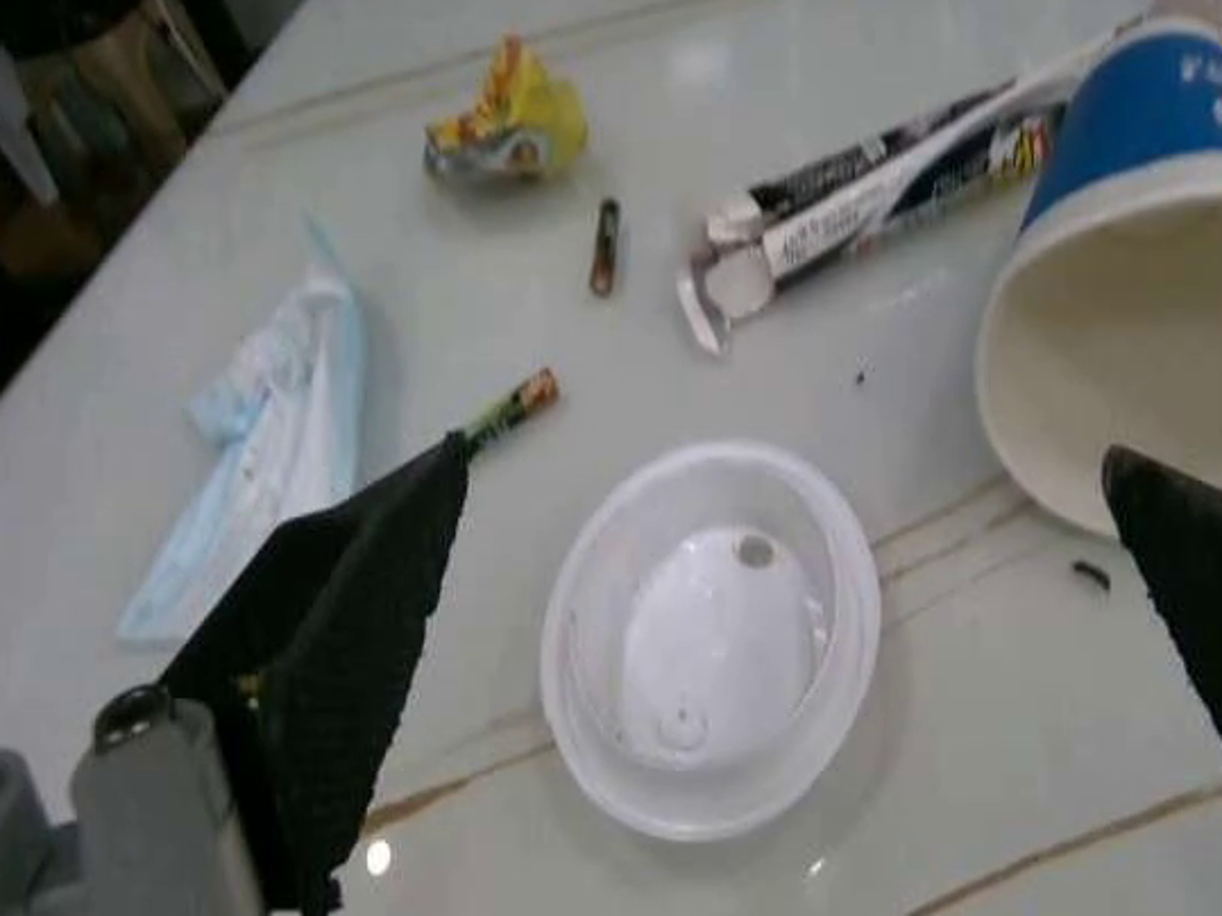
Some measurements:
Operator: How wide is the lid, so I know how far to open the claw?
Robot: approximately 9.1 cm
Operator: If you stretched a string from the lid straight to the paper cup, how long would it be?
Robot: approximately 14.3 cm
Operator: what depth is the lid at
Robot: approximately 21.4 cm
